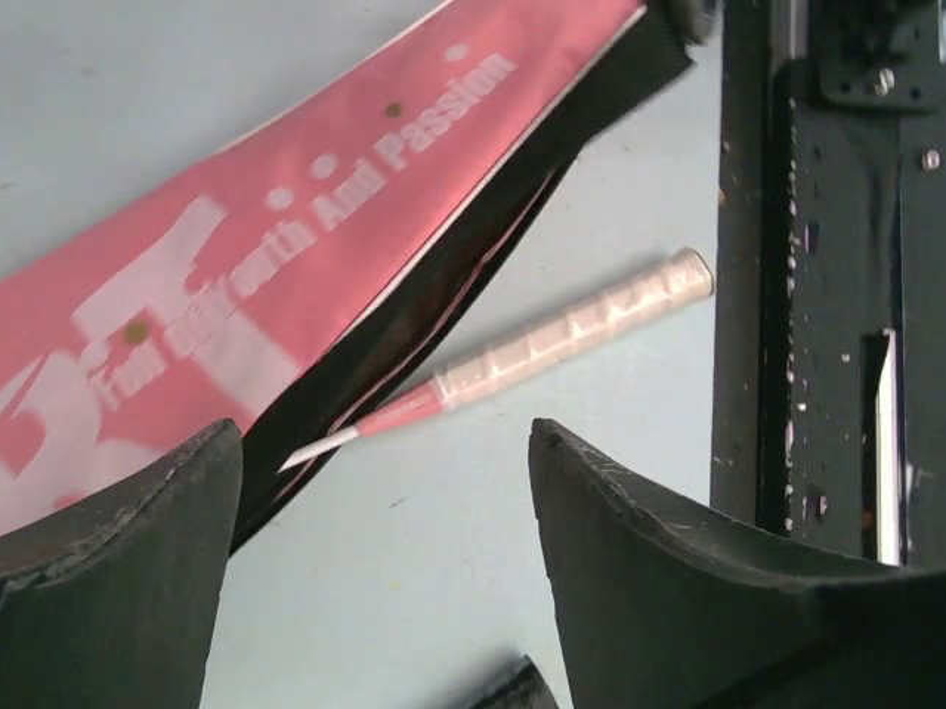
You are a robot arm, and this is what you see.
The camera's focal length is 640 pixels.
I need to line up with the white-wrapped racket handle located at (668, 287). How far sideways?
About 16.1cm to the right, I think.
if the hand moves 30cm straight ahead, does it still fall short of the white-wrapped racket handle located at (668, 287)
No.
